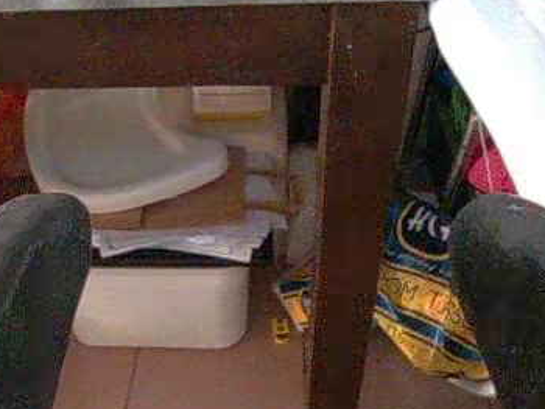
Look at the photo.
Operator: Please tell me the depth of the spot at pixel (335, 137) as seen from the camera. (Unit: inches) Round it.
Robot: That's 20 in.
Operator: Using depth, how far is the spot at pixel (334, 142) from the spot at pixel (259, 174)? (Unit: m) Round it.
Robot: Just about 0.44 m.
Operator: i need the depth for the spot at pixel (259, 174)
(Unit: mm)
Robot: Roughly 941 mm.
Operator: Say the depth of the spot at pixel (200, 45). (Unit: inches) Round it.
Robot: It's about 18 in away.
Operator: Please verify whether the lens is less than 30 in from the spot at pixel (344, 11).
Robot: Yes.
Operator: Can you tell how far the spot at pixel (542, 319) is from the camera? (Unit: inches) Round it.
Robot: 3 in or so.
